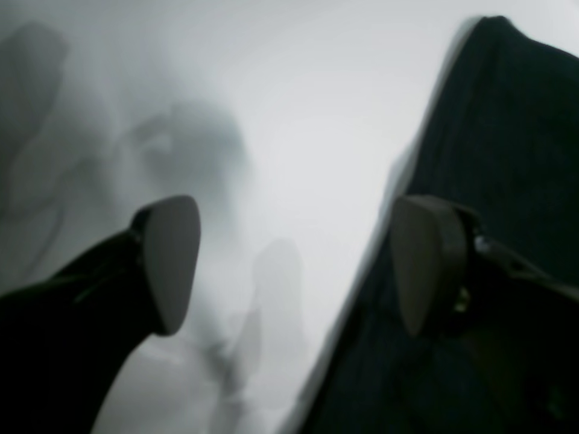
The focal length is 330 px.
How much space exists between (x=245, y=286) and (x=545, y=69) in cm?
25.8

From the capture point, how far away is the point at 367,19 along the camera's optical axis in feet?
0.80

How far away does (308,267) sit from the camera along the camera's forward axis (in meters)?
0.22

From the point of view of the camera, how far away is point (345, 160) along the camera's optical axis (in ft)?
0.76

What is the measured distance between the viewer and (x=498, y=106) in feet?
0.72

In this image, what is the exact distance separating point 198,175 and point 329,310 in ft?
0.43

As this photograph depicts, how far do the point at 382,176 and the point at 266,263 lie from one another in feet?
0.33

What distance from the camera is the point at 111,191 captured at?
0.24 m

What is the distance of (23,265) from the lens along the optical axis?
238mm

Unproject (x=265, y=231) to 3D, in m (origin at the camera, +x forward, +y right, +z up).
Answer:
(0.229, -0.016, -0.010)

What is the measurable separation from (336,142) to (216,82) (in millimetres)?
101

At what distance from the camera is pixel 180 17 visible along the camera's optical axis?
0.846 feet

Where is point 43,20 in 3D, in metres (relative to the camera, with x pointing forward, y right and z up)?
(0.262, -0.193, 0.154)

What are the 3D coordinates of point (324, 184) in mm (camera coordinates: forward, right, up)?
(230, 25, 23)

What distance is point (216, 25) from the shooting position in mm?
256

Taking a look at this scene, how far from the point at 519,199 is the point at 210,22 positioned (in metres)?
0.26

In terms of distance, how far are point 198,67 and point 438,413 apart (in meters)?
0.29

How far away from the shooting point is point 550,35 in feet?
0.75
